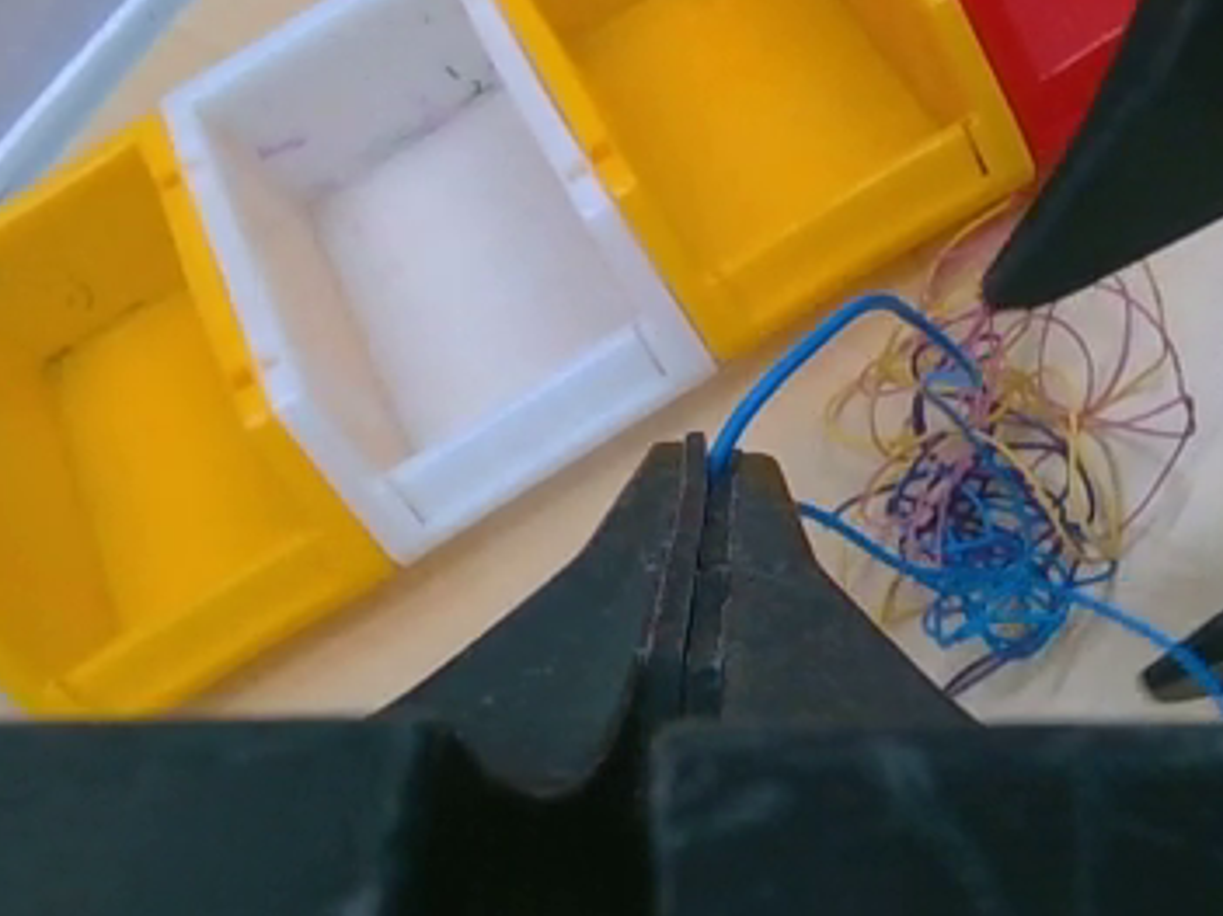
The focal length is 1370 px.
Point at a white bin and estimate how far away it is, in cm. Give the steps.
Location: (454, 304)
Endpoints: (279, 29), (546, 471)
Size in the image = sqrt((546 - 279)^2 + (471 - 29)^2) = 516 px
Real size: about 18.0 cm
Distance from the camera = focal length * real size / size in the image = 1370 * 18.0 / 516 = 47.8 cm
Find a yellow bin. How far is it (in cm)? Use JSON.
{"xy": [127, 531], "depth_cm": 49.2}
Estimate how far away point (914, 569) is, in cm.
41.5
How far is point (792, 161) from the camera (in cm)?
49.1
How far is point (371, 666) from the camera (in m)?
0.452
